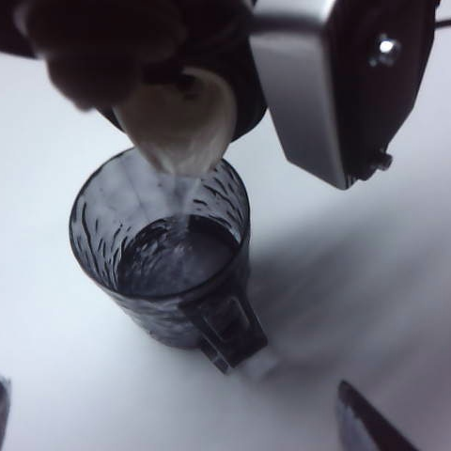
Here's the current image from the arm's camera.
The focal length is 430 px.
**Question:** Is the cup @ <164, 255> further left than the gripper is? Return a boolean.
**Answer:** True

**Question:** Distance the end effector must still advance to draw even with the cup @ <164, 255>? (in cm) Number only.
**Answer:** 15.2

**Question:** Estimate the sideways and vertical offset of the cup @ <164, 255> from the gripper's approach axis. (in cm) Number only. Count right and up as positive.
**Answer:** -1.9, -6.0

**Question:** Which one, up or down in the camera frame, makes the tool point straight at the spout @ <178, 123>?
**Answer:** up

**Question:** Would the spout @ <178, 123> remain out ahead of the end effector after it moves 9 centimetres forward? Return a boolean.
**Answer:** False

